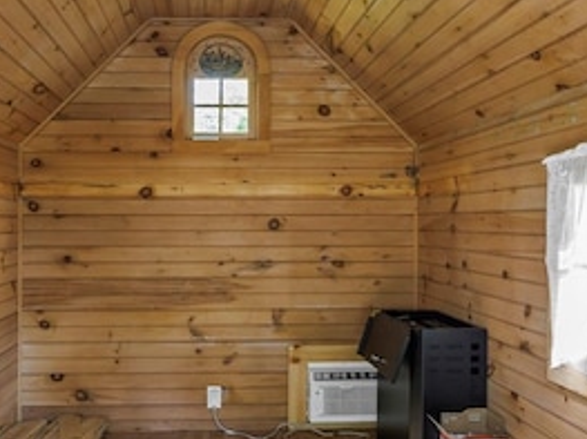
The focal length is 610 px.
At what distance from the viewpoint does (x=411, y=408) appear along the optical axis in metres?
3.41

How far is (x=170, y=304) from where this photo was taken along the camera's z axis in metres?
4.26

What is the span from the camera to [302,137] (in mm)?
4396

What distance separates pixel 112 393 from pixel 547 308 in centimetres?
288

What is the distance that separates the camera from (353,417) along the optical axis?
4128 millimetres

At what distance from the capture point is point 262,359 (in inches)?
170

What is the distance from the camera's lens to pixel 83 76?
4.07 meters

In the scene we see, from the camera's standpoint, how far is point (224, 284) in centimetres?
431

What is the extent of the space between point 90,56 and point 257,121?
1196 mm

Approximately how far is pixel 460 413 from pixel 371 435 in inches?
43.3

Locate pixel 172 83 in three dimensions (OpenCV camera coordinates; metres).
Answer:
(-0.86, -0.93, 4.26)

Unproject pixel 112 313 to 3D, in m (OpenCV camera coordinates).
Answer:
(-1.30, 0.67, 4.20)

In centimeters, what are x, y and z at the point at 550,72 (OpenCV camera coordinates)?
(105, -60, 268)

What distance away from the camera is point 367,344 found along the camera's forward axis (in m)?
3.93

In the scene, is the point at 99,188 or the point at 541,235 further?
the point at 99,188

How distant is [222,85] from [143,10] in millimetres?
718

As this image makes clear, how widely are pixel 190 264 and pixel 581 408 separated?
2608mm

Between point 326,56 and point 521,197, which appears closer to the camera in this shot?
point 521,197

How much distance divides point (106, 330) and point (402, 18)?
2784 millimetres

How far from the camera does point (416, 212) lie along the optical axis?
4542 millimetres
